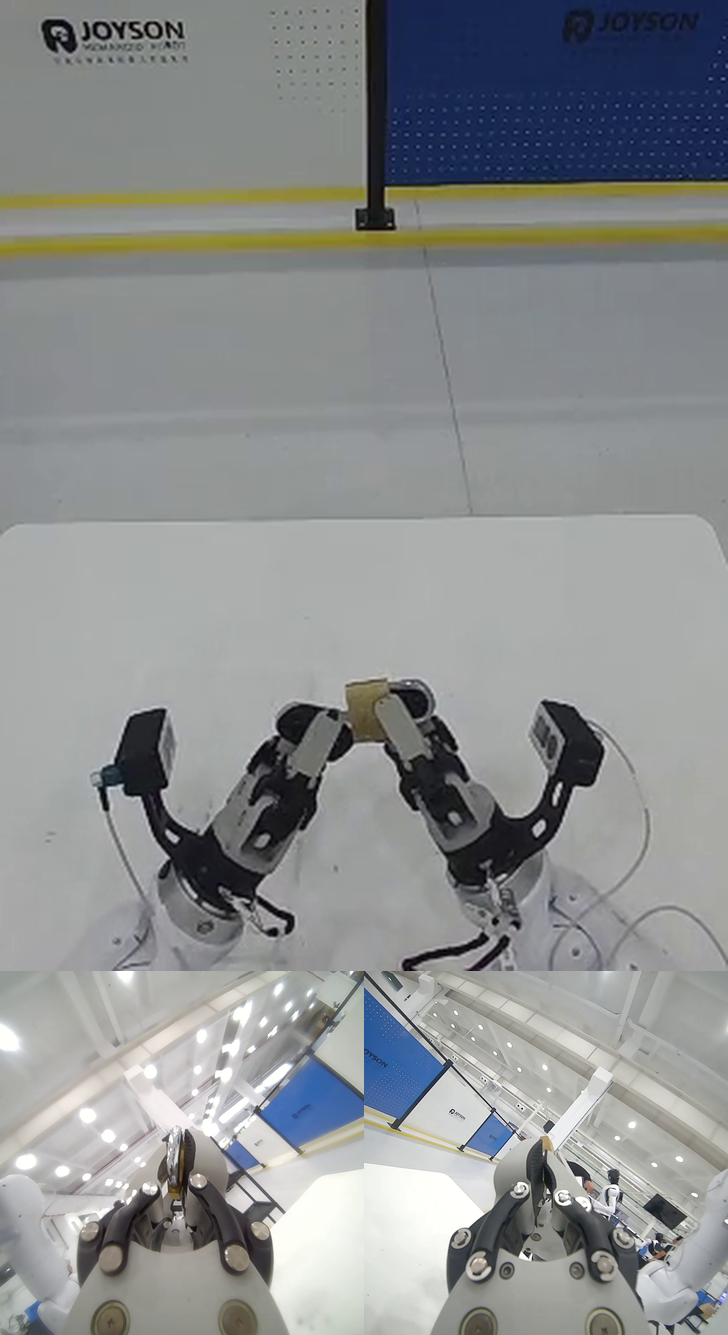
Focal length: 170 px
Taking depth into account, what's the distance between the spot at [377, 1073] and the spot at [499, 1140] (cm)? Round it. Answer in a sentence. My estimate is 310 cm.
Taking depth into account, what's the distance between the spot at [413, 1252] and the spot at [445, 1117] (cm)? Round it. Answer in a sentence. My estimate is 289 cm.
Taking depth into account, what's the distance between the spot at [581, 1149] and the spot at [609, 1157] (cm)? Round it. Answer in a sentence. My estimate is 115 cm.
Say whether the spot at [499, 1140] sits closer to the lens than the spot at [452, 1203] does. Nope
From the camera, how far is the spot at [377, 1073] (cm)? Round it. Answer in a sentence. I'd estimate 158 cm.
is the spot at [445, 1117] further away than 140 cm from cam Yep
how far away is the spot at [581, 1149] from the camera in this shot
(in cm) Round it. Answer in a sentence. The spot at [581, 1149] sits about 683 cm away.
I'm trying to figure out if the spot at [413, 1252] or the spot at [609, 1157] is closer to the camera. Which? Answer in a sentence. The spot at [413, 1252] sits closer.
